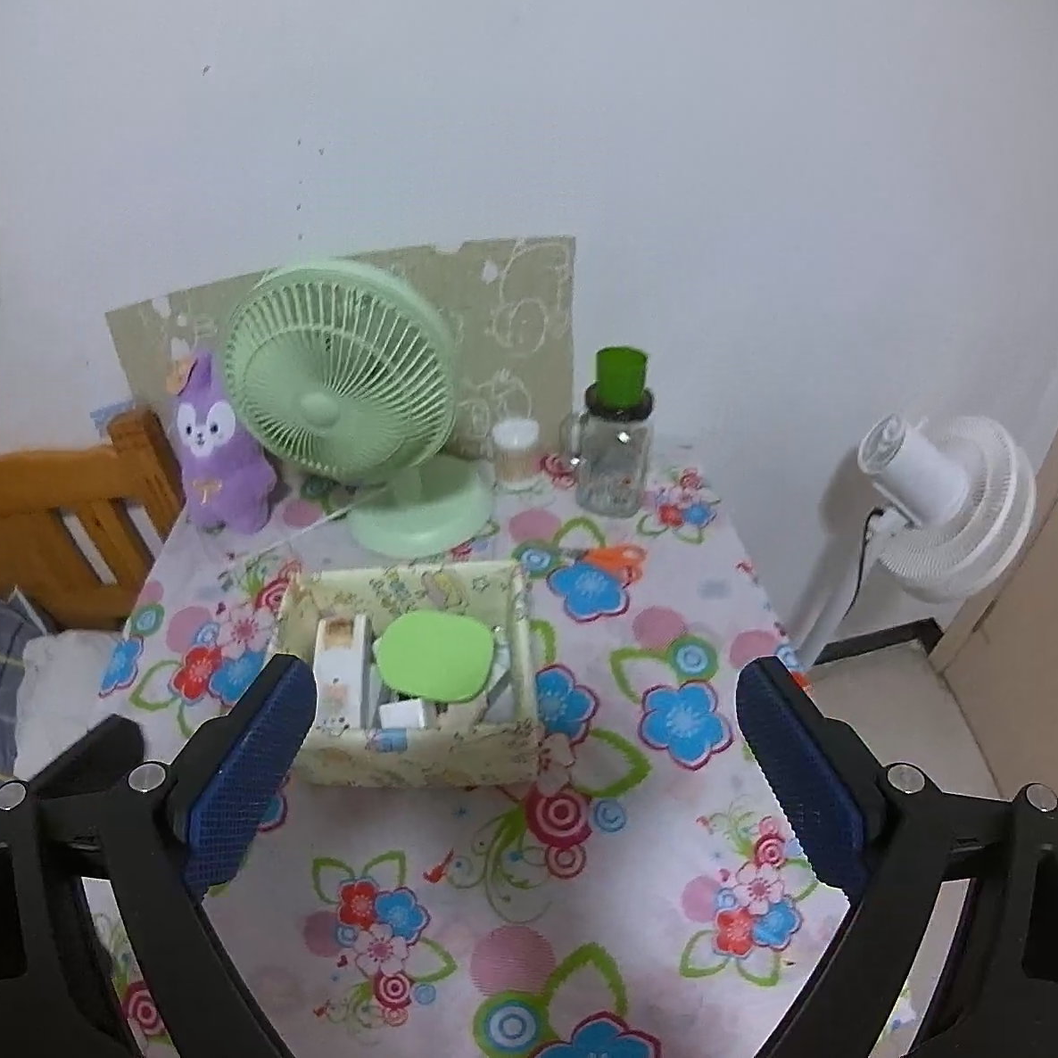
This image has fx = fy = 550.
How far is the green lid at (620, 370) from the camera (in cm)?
55.0
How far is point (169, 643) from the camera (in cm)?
49.1
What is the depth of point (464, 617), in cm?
42.9
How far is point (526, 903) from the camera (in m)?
0.315
